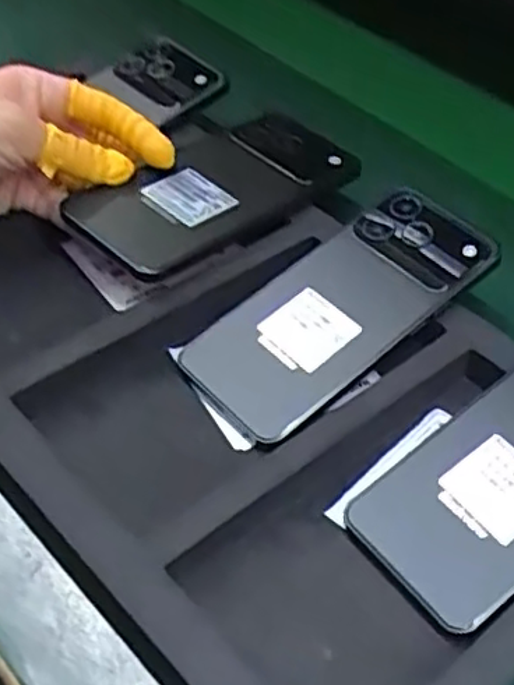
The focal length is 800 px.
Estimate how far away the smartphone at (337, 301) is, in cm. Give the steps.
Opposite edges: (215, 410), (457, 217)
Real size parallel to the image plane ≈ 15.6 cm
Size in pixels = √((457 − 215)² + (410 − 217)²) = 310 px
Distance from the camera = focal length × real size ÷ size in pixels = 800 × 15.6 ÷ 310 = 40.3 cm
